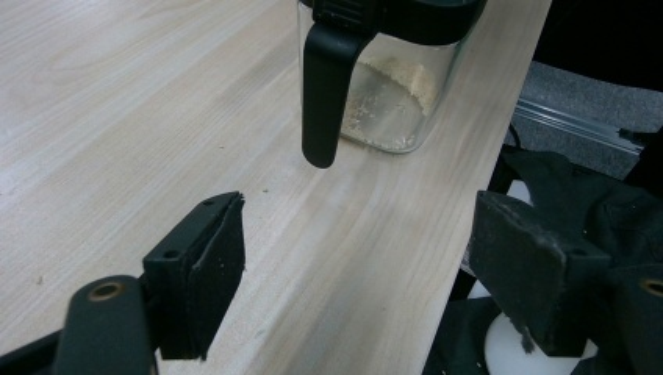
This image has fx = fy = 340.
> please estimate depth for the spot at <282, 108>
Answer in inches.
The spot at <282, 108> has a depth from the camera of 7.9 in.
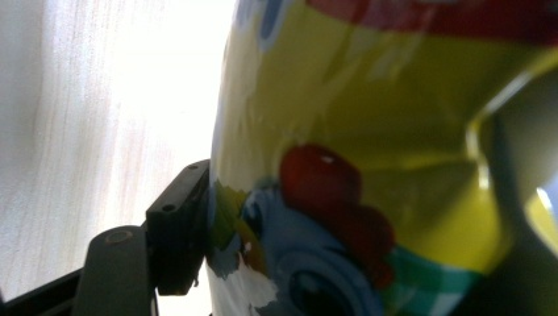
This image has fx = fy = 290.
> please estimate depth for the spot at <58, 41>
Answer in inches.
The spot at <58, 41> has a depth from the camera of 4.7 in.
